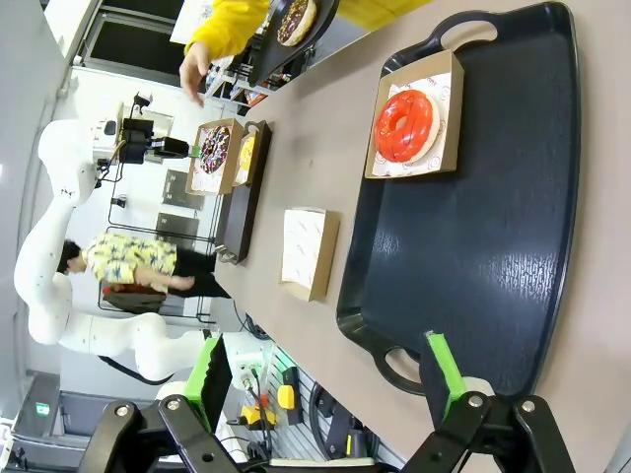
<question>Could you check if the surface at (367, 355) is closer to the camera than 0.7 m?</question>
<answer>Yes</answer>
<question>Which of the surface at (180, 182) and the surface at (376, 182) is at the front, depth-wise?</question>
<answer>surface at (376, 182)</answer>
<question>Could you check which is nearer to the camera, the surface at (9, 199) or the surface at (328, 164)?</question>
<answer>surface at (328, 164)</answer>
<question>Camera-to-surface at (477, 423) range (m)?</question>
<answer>0.080</answer>
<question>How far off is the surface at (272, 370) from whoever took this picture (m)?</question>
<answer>0.990</answer>
